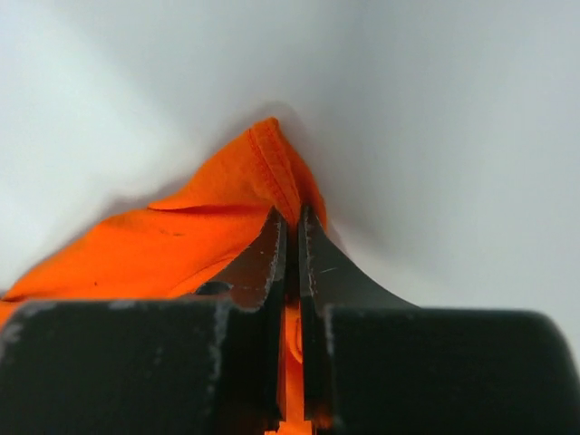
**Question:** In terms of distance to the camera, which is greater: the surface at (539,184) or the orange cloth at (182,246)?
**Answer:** the orange cloth at (182,246)

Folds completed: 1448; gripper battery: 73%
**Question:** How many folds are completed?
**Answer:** 1448 folds

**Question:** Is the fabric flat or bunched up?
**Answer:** The fabric is bunched up and creased where the gripper pinches it.

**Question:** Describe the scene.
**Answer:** A dark two-fingered gripper reaches in from the bottom of the view and pinches a piece of bright orange cloth. The cloth is gathered into folds and extends toward the lower left. Behind it is a plain, pale grey-white surface.

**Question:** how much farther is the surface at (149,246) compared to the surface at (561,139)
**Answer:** 0.085 metres

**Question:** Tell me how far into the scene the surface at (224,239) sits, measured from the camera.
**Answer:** 0.189 metres

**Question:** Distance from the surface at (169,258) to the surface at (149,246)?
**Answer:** 0.016 metres

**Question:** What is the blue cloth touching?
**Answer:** The cloth is orange, not blue; it's touching the gripper and the pale surface.

